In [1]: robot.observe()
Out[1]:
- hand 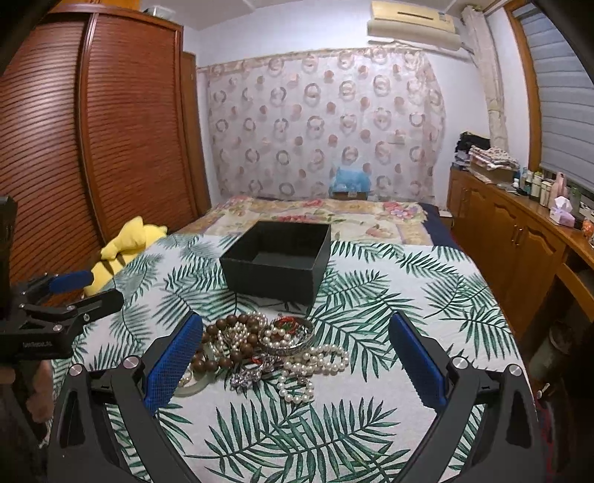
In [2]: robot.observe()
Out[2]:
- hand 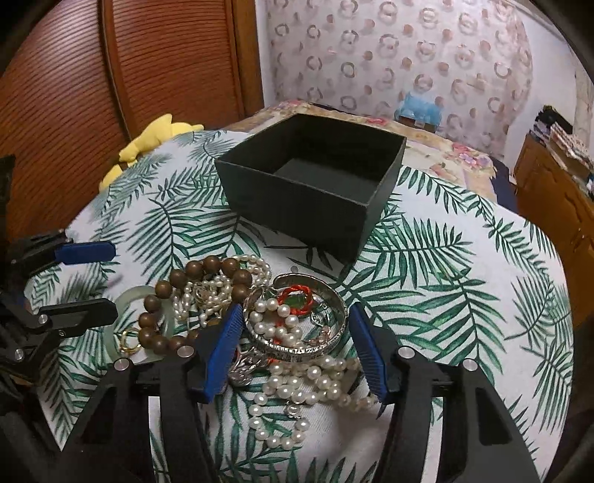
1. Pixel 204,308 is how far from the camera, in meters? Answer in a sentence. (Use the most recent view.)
Looking through the camera, pixel 204,308 is about 0.142 metres away.
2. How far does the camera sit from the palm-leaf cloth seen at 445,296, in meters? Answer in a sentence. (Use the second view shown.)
The distance between the camera and the palm-leaf cloth seen at 445,296 comes out to 0.142 metres.
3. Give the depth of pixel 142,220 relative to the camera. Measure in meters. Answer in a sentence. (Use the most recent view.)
Pixel 142,220 lies at roughly 0.219 metres from the camera.
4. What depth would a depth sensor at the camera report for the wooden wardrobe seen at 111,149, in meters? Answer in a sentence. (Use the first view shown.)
From where the picture was taken, the wooden wardrobe seen at 111,149 is about 0.717 metres away.
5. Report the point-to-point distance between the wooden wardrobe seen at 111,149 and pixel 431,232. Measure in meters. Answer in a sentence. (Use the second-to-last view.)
The Euclidean distance from the wooden wardrobe seen at 111,149 to pixel 431,232 measures 1.640 metres.
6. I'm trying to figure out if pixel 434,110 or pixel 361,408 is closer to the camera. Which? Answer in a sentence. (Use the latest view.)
Of pixel 434,110 and pixel 361,408, nearest the camera position is pixel 361,408.
